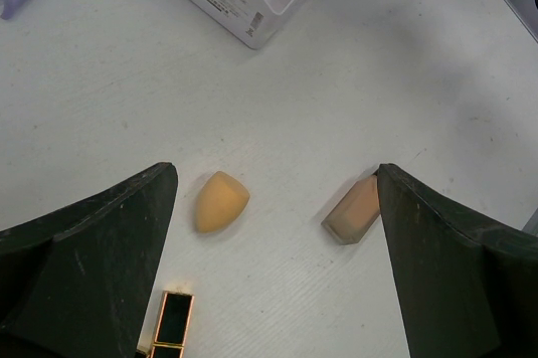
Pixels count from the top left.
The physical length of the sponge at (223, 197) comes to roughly 2.1 inches.
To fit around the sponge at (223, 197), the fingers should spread 1.5 inches.
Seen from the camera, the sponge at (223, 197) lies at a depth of 13.1 inches.
